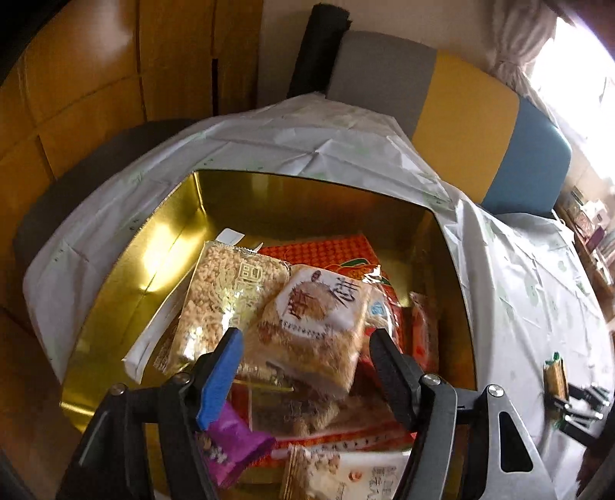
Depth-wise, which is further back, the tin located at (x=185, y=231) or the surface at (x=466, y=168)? the surface at (x=466, y=168)
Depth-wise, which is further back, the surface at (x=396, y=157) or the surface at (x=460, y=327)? the surface at (x=396, y=157)
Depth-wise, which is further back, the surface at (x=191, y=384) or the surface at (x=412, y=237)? the surface at (x=412, y=237)
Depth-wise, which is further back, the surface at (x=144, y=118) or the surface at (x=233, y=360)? the surface at (x=144, y=118)
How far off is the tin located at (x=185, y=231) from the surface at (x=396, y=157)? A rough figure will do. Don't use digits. sixteen inches
